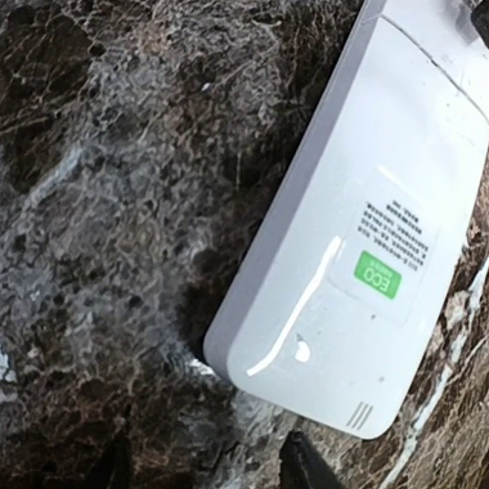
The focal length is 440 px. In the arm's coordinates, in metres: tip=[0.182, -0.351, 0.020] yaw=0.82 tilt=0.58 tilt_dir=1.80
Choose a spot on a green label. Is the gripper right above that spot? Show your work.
Green label: pixel (373, 273)
Going straight down, the gripper lands at: (196, 439)
Error right in the image ≈ 0.038 m
Error up in the image ≈ 0.041 m
Image right, in the arm's axes = (cos(yaw), sin(yaw)) = (cos(0.82), sin(0.82)) = (0.682, 0.731)
Image up, in the arm's axes = (-sin(yaw), cos(yaw)) = (-0.731, 0.682)
Move = error right × image right + error up × image up = 0.038 × (0.682, 0.731) + 0.041 × (-0.731, 0.682) = (-0.004, 0.056) m
Target = tip + move = (0.182, -0.351) + (-0.004, 0.056) = (0.178, -0.295) m
Length of the move = √((-0.004)² + 0.056²) = 0.056 m
Lined up (within 0.02 m)? 0.056 ≥ 0.02, so no
